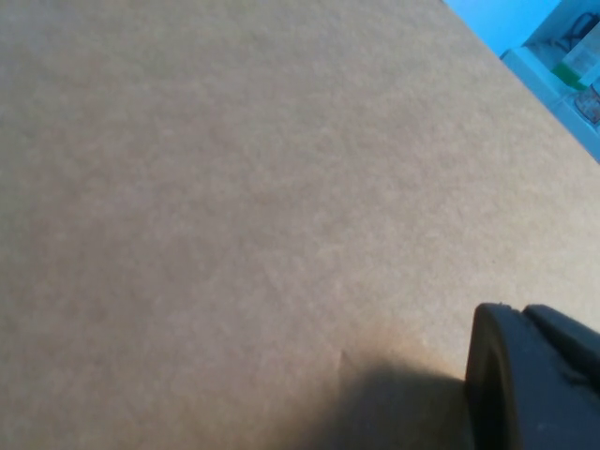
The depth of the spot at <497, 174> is 7 inches.
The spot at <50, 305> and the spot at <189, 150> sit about 2 inches from each other.
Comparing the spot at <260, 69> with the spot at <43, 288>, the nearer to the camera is the spot at <43, 288>.
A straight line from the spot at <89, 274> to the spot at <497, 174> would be 5 inches long.
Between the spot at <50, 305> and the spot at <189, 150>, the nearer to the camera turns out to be the spot at <50, 305>.
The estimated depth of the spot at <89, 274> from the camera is 4 inches.
